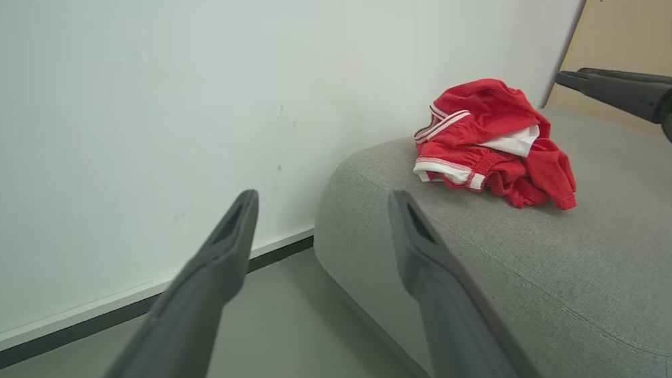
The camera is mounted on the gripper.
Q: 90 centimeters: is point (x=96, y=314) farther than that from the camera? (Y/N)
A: N
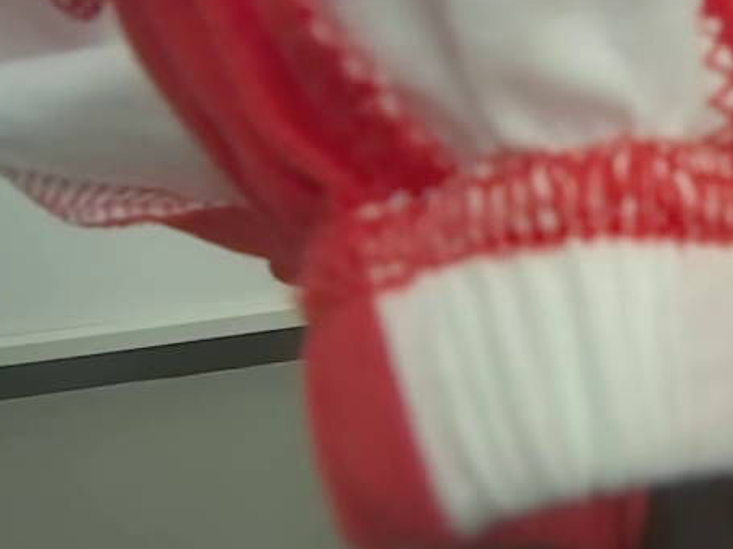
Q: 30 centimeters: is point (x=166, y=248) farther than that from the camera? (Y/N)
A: Y
